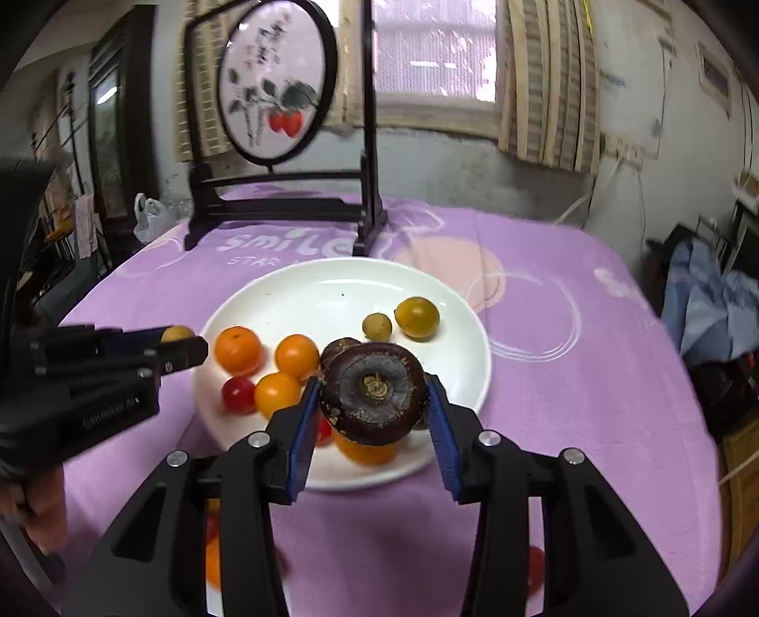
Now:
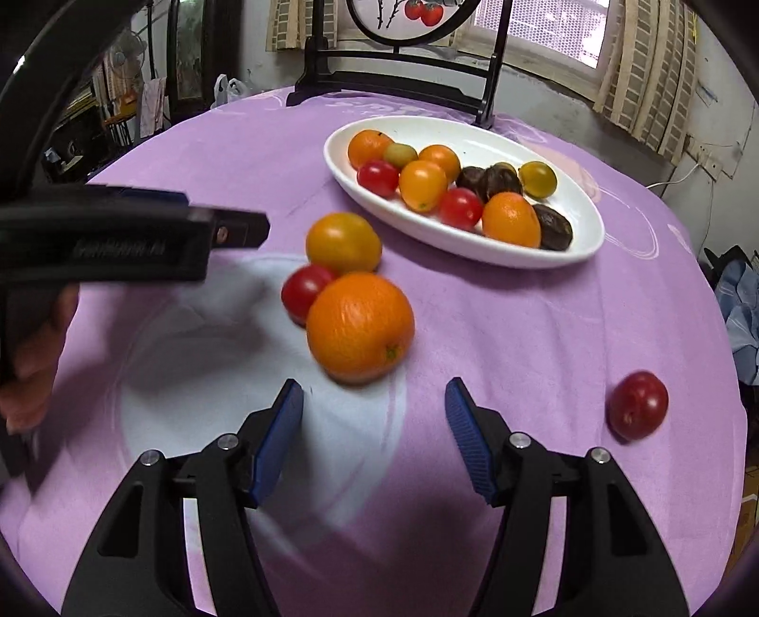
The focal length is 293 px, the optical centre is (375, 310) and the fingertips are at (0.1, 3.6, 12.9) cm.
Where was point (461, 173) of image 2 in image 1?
[320, 361]
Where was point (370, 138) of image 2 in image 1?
[229, 341]
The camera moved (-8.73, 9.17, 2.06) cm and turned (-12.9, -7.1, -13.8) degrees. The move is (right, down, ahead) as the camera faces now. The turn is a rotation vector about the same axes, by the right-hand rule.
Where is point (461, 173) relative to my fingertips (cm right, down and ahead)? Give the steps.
Same point in image 1: (320, 361)
Lens distortion: too large to triangulate
Depth ≈ 21.5 cm
Right of the camera ≈ 7.0 cm
Down from the camera ≈ -11.2 cm
From the fingertips = (right, down, depth) - fingertips = (7.0, -11.2, 21.5) - (0.1, 3.6, 12.9) = (6.9, -14.8, 8.6) cm
Between the fingers? no
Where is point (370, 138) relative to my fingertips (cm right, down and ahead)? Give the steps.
Same point in image 1: (229, 341)
Lens distortion: too large to triangulate
Depth ≈ 21.2 cm
Right of the camera ≈ -0.4 cm
Down from the camera ≈ -14.2 cm
From the fingertips = (right, down, depth) - fingertips = (-0.4, -14.2, 21.2) - (0.1, 3.6, 12.9) = (-0.5, -17.8, 8.3) cm
Between the fingers? no
